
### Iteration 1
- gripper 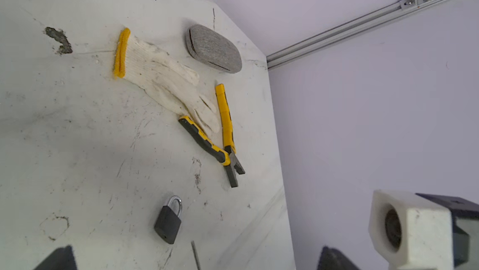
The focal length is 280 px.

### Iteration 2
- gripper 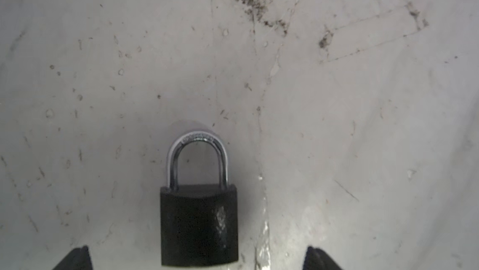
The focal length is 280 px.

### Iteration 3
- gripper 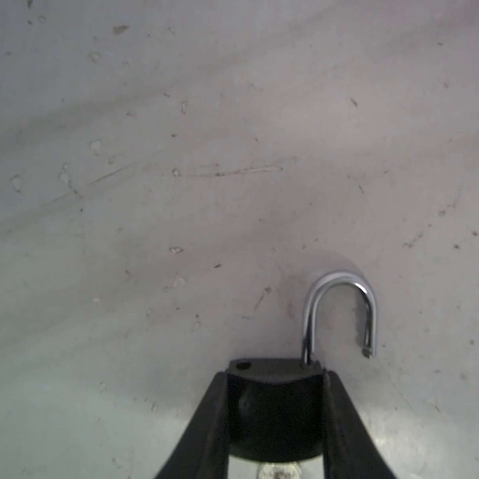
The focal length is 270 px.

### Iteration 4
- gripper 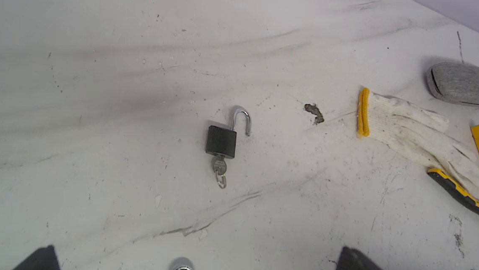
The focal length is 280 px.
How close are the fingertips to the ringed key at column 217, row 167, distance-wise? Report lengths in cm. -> 21.4
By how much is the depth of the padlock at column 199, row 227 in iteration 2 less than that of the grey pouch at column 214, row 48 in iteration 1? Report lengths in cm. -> 38.5
